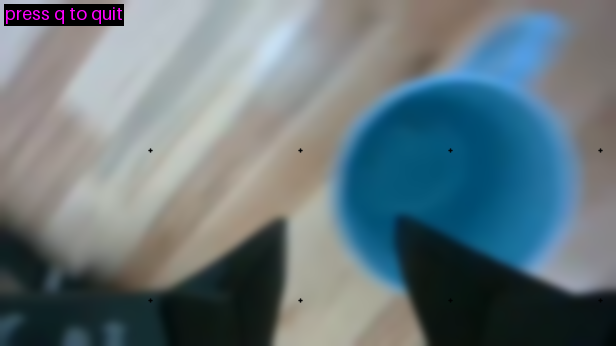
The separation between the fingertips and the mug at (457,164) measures 12 cm.
